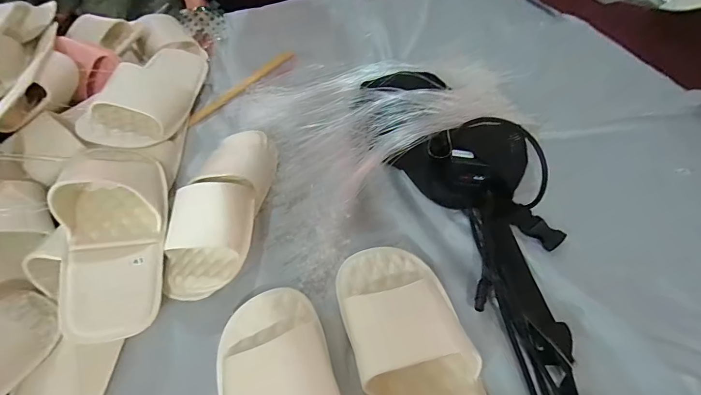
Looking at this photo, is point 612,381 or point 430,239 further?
point 430,239

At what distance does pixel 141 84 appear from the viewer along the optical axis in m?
0.541

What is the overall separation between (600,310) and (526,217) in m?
0.122

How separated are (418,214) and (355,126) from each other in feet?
0.483

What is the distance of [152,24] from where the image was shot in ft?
2.312

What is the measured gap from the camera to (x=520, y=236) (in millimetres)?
424

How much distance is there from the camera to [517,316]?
36.2cm

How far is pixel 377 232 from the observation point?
448mm

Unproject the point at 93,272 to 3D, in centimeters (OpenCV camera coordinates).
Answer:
(-26.0, 7.6, 37.1)

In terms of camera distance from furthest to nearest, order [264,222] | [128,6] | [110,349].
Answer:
[128,6] → [264,222] → [110,349]

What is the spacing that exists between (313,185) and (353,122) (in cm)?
10.5

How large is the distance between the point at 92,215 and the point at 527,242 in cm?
50.2

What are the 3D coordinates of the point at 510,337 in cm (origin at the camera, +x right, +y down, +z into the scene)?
(15.3, 13.4, 35.1)

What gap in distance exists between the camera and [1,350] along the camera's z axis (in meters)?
0.348

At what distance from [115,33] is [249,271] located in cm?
50.3

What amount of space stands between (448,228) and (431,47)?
0.411 metres

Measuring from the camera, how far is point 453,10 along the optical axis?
76.5 cm

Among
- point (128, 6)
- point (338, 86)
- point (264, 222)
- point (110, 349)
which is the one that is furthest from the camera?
point (128, 6)

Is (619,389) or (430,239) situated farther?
(430,239)

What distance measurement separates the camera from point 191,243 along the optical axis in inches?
16.80

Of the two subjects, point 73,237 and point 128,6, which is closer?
point 73,237

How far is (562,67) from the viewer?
71.9 cm

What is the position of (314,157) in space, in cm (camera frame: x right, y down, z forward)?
(-5.0, -5.6, 50.9)
